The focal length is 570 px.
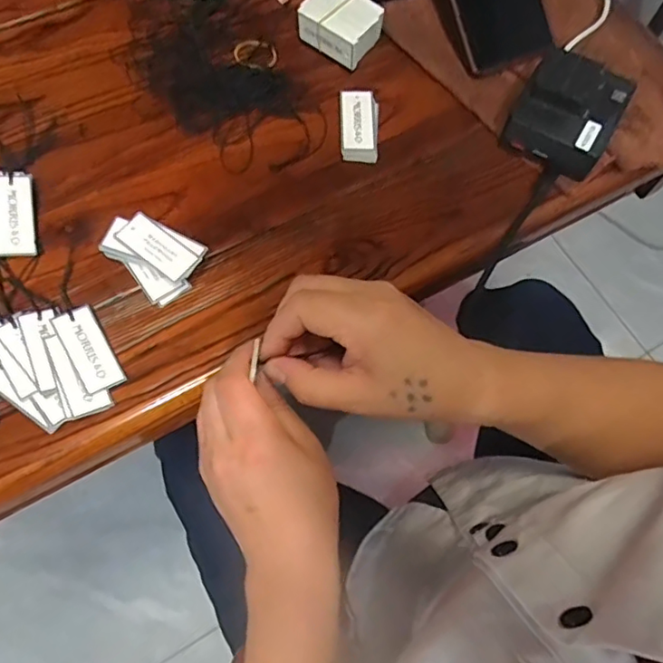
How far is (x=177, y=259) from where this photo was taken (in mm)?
382

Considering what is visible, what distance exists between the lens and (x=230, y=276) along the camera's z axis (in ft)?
1.312

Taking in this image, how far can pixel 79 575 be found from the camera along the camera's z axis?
976 millimetres

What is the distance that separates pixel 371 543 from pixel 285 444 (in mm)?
220

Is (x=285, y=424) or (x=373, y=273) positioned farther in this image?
(x=373, y=273)

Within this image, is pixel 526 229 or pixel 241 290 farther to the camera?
pixel 526 229

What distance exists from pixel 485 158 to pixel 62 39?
1.196 ft

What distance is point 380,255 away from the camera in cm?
41.1

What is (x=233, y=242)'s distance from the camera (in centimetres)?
40.8

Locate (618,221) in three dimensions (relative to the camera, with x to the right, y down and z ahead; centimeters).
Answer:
(62.6, -24.0, 123.6)

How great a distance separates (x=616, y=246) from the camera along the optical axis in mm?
1236

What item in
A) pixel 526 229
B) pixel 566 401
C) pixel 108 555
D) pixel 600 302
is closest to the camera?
pixel 566 401

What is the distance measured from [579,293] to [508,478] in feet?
3.016

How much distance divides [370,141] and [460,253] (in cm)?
11.0

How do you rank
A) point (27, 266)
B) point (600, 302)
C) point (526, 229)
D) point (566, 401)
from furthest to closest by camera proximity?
1. point (600, 302)
2. point (526, 229)
3. point (27, 266)
4. point (566, 401)

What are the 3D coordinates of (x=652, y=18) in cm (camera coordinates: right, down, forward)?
(69.7, -68.0, 123.0)

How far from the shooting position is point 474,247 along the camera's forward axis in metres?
0.418

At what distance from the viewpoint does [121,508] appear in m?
0.989

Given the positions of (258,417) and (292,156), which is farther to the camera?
(292,156)

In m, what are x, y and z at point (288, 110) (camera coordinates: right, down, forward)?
(-0.034, -0.177, 0.453)

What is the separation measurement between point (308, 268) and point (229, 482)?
6.69 inches

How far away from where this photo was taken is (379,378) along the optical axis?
28.3 centimetres

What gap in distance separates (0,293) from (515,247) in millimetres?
374
